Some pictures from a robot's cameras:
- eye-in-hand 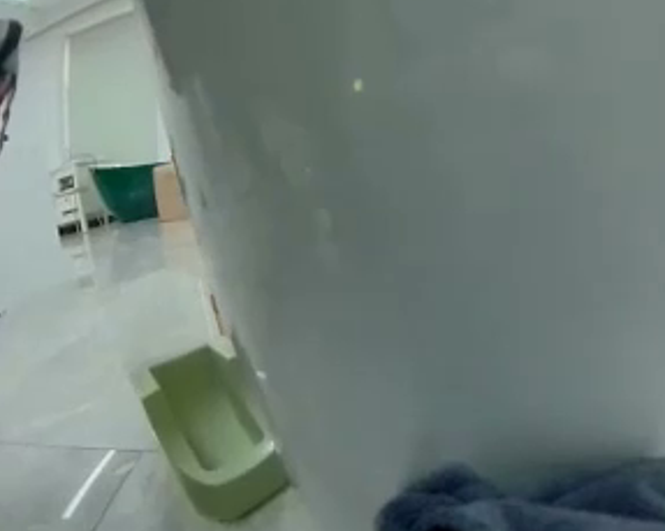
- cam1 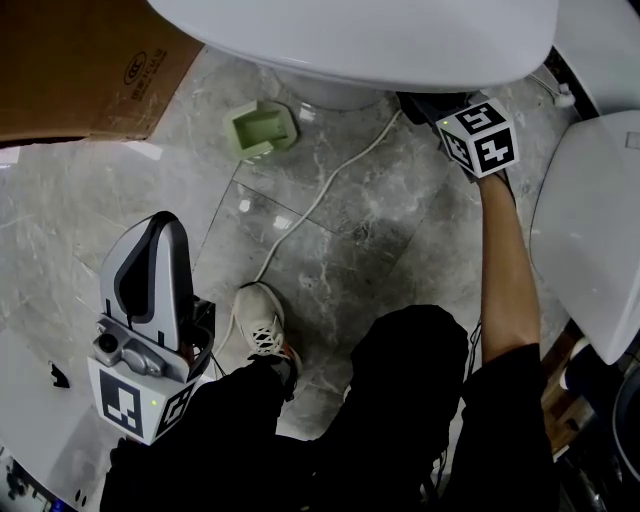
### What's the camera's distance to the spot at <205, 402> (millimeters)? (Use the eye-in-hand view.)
331 millimetres.

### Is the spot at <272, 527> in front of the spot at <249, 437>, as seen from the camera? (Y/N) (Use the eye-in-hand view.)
Y.

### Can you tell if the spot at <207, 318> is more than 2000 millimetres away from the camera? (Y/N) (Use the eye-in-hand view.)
N.

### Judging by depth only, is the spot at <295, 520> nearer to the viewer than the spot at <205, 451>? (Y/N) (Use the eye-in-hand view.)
Y.

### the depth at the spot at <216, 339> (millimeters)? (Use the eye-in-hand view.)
348 millimetres.

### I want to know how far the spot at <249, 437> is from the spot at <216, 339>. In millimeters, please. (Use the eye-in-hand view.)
96 millimetres.

